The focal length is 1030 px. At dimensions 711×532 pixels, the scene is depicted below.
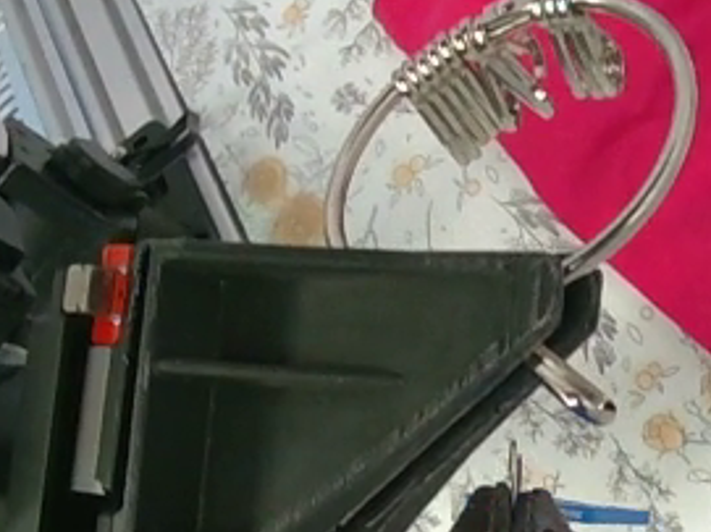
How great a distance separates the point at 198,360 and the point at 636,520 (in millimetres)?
280

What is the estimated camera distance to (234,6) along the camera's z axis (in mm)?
655

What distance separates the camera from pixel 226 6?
0.66m

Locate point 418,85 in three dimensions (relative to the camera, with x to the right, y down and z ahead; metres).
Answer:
(0.015, -0.042, 0.244)

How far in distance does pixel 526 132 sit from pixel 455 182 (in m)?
0.05

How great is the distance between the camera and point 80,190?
484mm

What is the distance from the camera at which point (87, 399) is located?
20.6 cm

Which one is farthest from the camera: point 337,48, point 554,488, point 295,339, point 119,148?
point 119,148

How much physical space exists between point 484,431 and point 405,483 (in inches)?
0.72

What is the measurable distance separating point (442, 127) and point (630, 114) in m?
0.25

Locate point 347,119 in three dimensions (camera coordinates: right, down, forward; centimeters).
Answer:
(-0.3, -8.0, 58.4)

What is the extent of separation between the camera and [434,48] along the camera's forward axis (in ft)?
0.80

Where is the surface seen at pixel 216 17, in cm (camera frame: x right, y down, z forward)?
(-8.1, -14.9, 66.0)

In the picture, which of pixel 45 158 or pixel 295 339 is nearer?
pixel 295 339

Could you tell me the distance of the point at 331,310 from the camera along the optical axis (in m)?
0.20

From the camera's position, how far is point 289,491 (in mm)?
197

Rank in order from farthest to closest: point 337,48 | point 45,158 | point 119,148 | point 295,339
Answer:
point 119,148 → point 337,48 → point 45,158 → point 295,339

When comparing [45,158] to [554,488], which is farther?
[45,158]

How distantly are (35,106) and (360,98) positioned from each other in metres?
0.24

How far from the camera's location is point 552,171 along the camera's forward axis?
1.607 ft

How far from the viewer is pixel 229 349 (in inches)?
8.28

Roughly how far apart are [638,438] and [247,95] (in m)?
0.31
